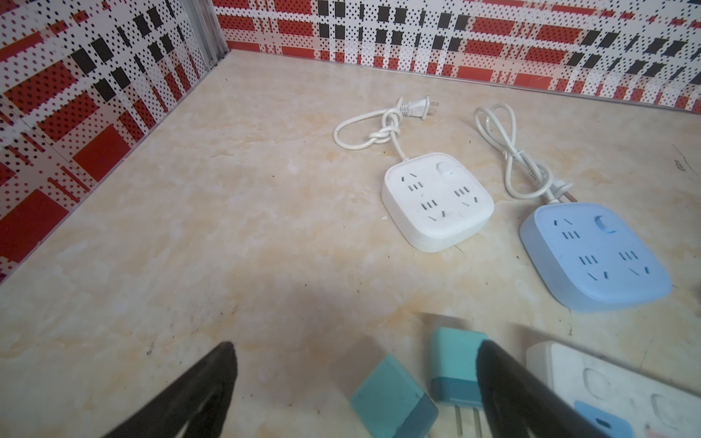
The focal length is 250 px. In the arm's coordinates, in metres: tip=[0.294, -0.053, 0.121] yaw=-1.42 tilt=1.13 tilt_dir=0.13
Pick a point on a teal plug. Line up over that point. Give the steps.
Teal plug: at (391, 398)
Going straight down, the gripper lands at: (345, 391)
Gap right in the image ~ 0.029 m
Gap up in the image ~ -0.005 m
Image right, in the arm's axes = (cos(yaw), sin(yaw)) = (cos(-1.42), sin(-1.42)) = (0.150, -0.989)
Image up, in the arm's axes = (-sin(yaw), cos(yaw)) = (0.989, 0.150)
Move = gap right * image right + gap up * image up = 0.029 * (0.150, -0.989) + (-0.005) * (0.989, 0.150) = (-0.001, -0.029) m
Target = tip + move = (0.294, -0.053) + (-0.001, -0.029) = (0.293, -0.082) m
Length of the move = sqrt((-0.001)**2 + (-0.029)**2) = 0.029 m
Lined up to begin with (within 0.02 m)? 0.029 >= 0.02, so no
